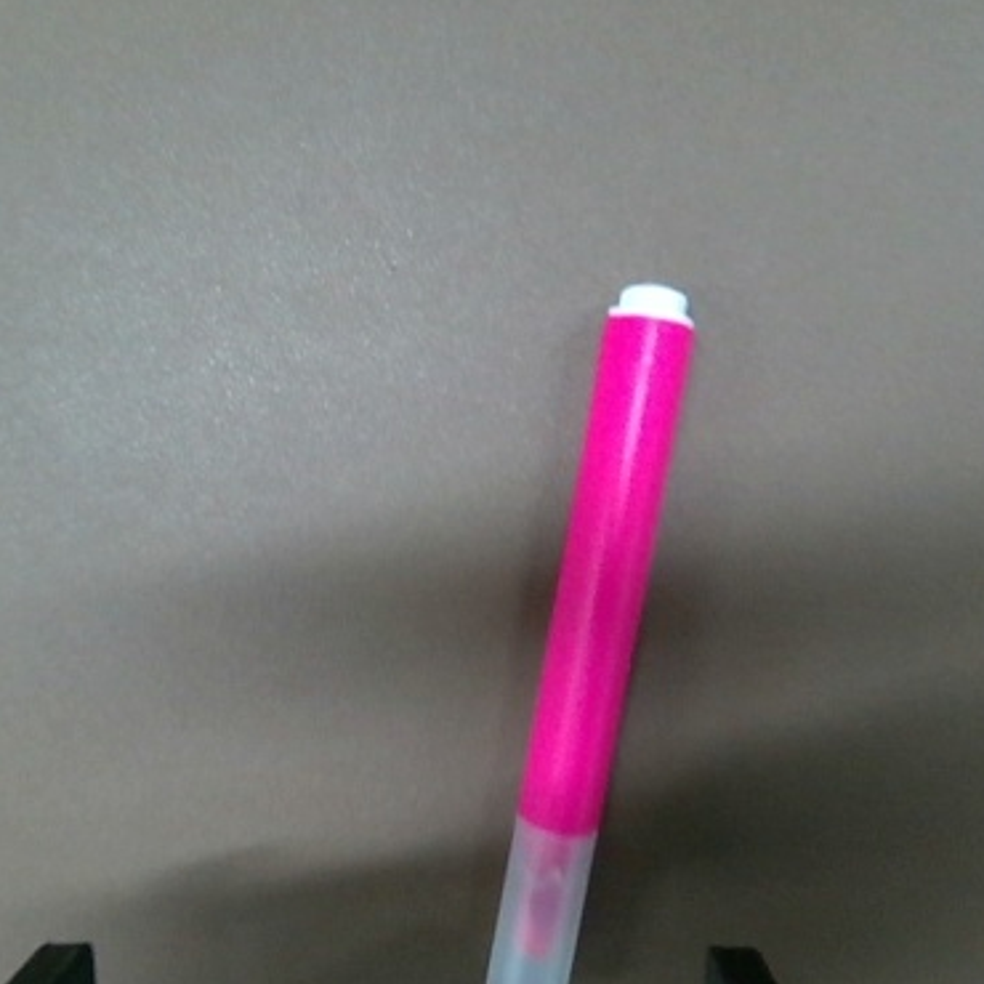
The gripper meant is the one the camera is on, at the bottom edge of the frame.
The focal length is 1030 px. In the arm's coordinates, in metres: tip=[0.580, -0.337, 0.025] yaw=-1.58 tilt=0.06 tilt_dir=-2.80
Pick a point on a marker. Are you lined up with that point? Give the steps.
Marker: at (599, 652)
Where the gripper would land: (410, 891)
Error right in the picture ≈ 0.034 m
Error up in the picture ≈ 0.047 m
Picture right, in the arm's axes = (cos(yaw), sin(yaw)) = (cos(-1.58), sin(-1.58)) = (-0.009, -1.000)
Picture up, in the arm's axes = (-sin(yaw), cos(yaw)) = (1.000, -0.009)
Move = error right * picture right + error up * picture up = 0.034 * (-0.009, -1.000) + 0.047 * (1.000, -0.009) = (0.047, -0.034) m
New position = tip + move = (0.580, -0.337) + (0.047, -0.034) = (0.627, -0.371) m
Length of the move = sqrt(0.047^2 + (-0.034)^2) = 0.058 m
Lined up (within 0.02 m)? 0.058 >= 0.02, so no
